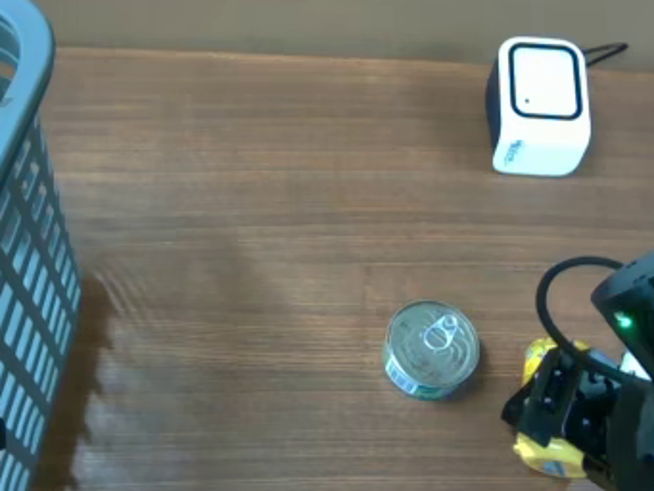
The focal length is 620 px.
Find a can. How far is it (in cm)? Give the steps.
Pixel: (434, 336)
Edge pixels: (431, 302), (431, 399)
Span in pixels = 399 − 302 = 97 px
Physical span ≈ 7.8 cm
Distance = focal length × physical span / span in pixels = 620 × 7.8 / 97 = 49.9 cm
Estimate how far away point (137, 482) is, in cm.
46.8
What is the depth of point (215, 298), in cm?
55.7
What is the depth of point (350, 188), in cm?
63.0
